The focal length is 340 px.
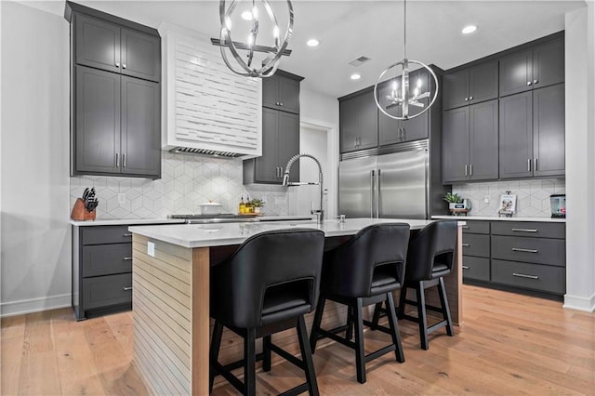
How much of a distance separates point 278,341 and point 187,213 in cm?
244

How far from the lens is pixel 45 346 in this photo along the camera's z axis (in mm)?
2426

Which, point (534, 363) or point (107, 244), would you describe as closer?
point (534, 363)

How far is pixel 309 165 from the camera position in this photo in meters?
6.28

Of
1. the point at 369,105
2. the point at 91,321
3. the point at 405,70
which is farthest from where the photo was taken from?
the point at 369,105

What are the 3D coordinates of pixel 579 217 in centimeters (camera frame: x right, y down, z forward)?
(274, 19, 334)

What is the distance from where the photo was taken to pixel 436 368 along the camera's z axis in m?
2.10

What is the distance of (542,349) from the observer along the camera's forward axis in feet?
7.79

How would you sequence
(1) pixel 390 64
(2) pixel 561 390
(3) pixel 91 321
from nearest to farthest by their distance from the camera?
(2) pixel 561 390
(3) pixel 91 321
(1) pixel 390 64

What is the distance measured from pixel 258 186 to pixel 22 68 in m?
2.81

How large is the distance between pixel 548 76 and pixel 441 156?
1.47 meters

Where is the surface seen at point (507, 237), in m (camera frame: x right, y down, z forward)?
(2.38, 0.45, 3.90)

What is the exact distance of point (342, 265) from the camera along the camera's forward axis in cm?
194

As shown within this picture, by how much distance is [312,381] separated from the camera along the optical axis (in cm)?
167

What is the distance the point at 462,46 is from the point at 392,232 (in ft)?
10.4

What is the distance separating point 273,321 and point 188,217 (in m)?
2.52

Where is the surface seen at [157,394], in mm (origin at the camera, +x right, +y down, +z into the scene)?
(-718, 1008, 1764)

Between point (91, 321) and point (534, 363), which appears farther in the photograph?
point (91, 321)

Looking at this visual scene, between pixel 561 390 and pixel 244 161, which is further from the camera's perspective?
pixel 244 161

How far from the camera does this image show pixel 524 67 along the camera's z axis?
399cm

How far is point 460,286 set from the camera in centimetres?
290

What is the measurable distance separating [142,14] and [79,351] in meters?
3.03

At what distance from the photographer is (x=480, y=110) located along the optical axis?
438cm
